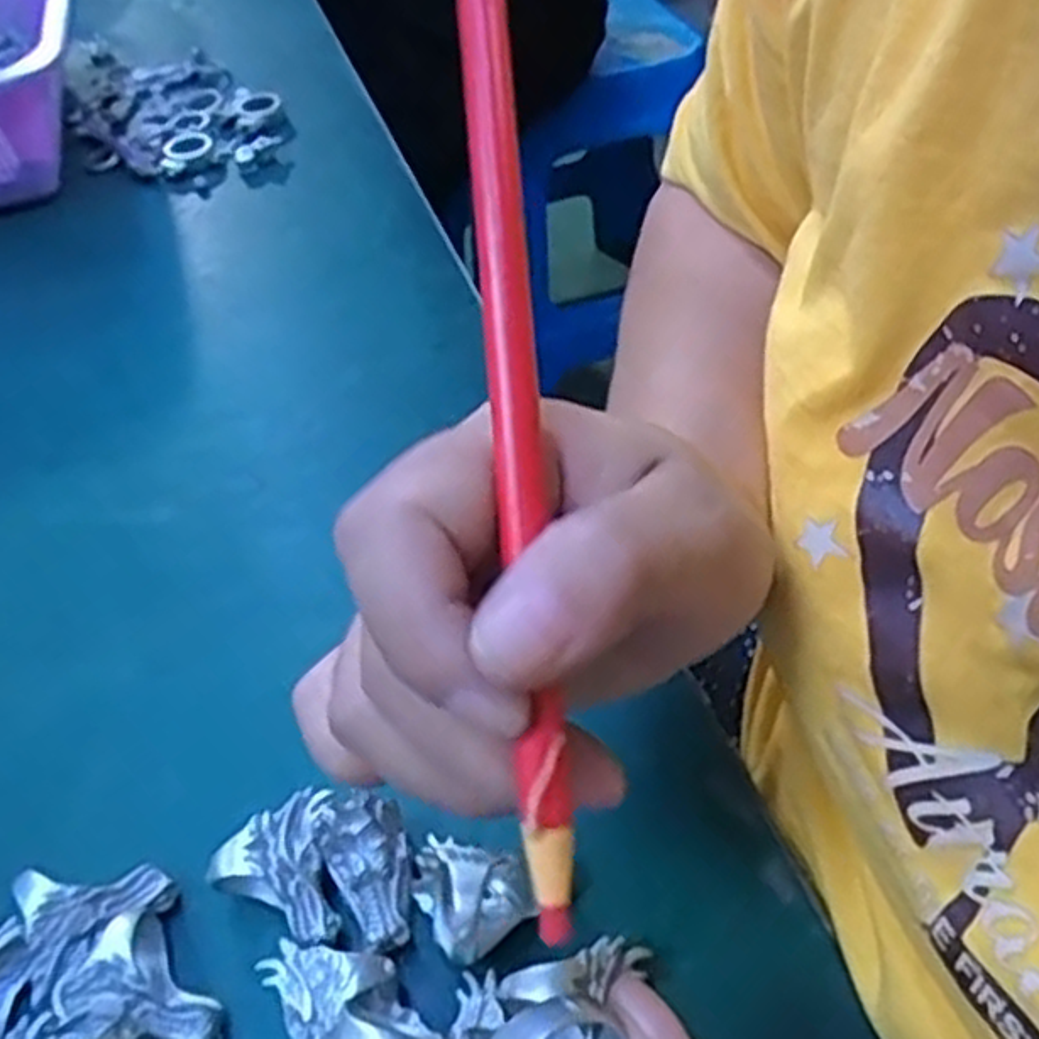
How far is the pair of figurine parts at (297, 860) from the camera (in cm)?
28.1
